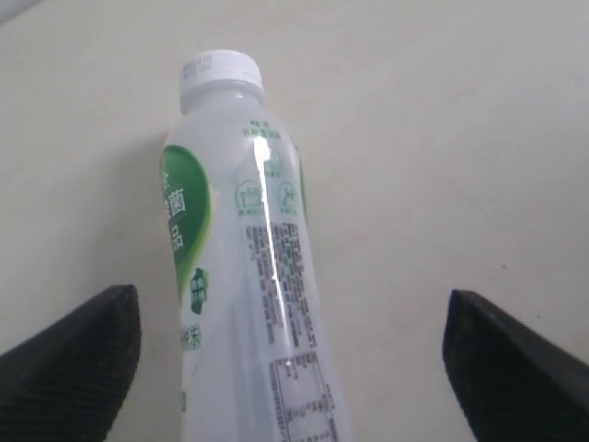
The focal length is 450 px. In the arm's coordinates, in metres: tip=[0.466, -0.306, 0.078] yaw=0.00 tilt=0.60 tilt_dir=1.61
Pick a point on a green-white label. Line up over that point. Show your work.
Green-white label: at (249, 259)
Going straight down, the gripper lands at: (300, 319)
Offset right in the image ≈ -0.018 m
Offset up in the image ≈ 0.021 m
Image right, in the arm's axes = (cos(yaw), sin(yaw)) = (cos(0.00), sin(0.00)) = (1.000, 0.000)
Image up, in the arm's axes = (-sin(yaw), cos(yaw)) = (0.000, 1.000)
Move = offset right · image right + offset up · image up = -0.018 · (1.000, 0.000) + 0.021 · (0.000, 1.000) = (-0.018, 0.021) m
New position = tip + move = (0.466, -0.306) + (-0.018, 0.021) = (0.448, -0.285) m
Length of the move = √((-0.018)² + 0.021²) = 0.028 m
Lined up before the move (within 0.02 m)? 0.028 ≥ 0.02, so no
